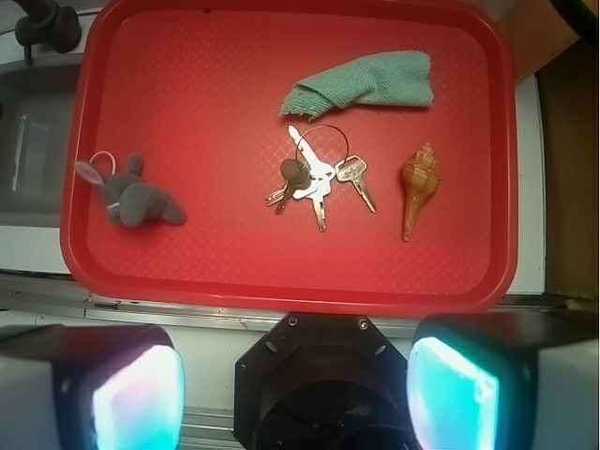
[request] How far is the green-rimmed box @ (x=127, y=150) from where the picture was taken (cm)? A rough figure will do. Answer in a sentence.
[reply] There isn't a green-rimmed box in this view.
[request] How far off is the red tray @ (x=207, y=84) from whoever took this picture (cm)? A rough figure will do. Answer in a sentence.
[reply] The z-distance from the camera to the red tray @ (x=207, y=84) is 29 centimetres.
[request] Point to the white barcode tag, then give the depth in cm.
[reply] I'd need a view that shows the white barcode tag, and this one doesn't.
